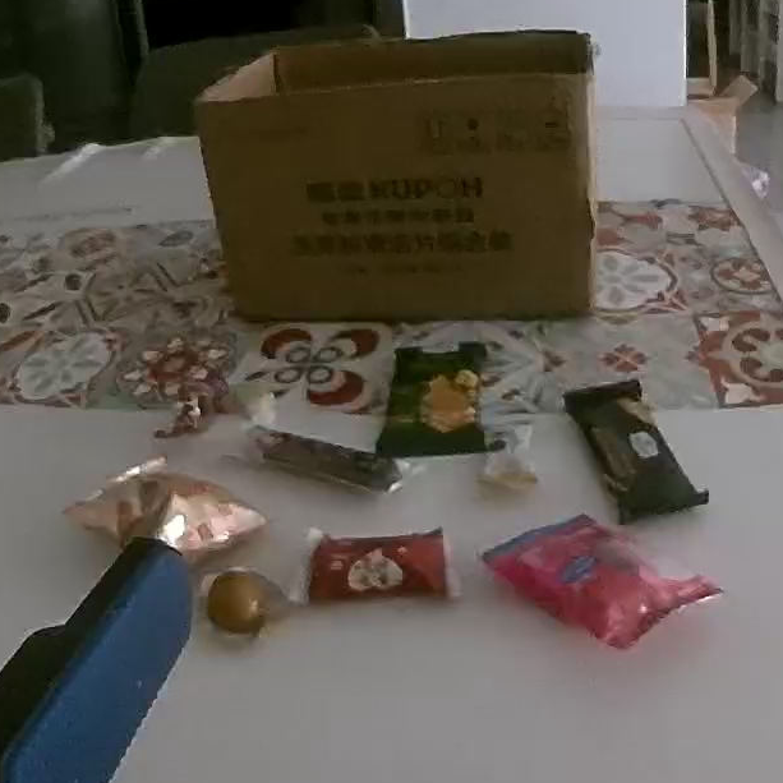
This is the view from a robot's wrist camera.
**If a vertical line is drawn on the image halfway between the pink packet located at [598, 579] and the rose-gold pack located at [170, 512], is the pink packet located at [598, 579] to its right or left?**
Right

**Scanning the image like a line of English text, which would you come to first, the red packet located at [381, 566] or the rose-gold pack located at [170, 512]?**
The rose-gold pack

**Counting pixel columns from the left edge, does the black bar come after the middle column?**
Yes

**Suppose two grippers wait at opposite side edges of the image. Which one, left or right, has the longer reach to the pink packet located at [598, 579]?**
Left

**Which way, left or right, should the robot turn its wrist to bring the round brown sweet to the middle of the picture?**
Left

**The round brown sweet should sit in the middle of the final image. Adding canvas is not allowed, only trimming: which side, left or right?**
Right

